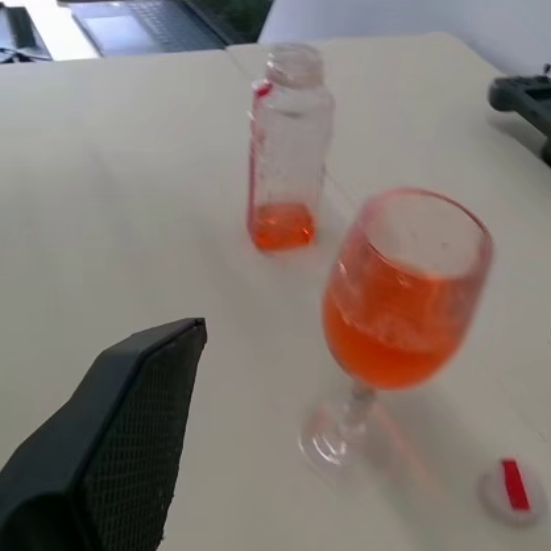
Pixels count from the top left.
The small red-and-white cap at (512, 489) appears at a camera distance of 30.4 cm.
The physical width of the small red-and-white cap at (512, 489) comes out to 3.8 cm.
